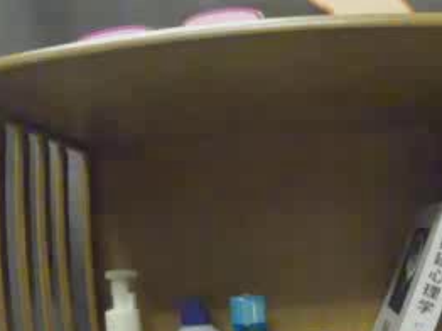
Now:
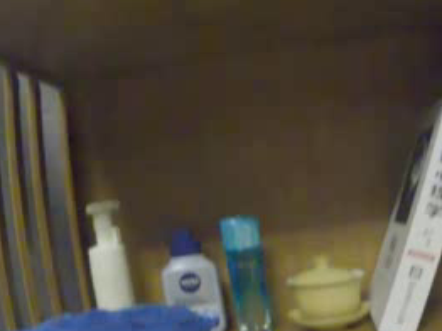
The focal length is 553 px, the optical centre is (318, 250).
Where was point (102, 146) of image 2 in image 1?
[120, 211]
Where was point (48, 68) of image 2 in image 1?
[76, 136]
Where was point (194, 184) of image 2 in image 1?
[205, 254]
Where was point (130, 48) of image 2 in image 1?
[157, 126]
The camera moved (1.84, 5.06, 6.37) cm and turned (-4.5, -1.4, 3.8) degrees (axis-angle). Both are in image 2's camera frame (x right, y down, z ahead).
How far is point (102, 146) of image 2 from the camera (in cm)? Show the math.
In image 1: (120, 211)
Lens distortion: too large to triangulate
Estimated depth ~ 66.2 cm
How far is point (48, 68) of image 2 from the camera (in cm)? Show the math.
In image 1: (76, 136)
Lens distortion: too large to triangulate
Estimated depth ~ 55.1 cm
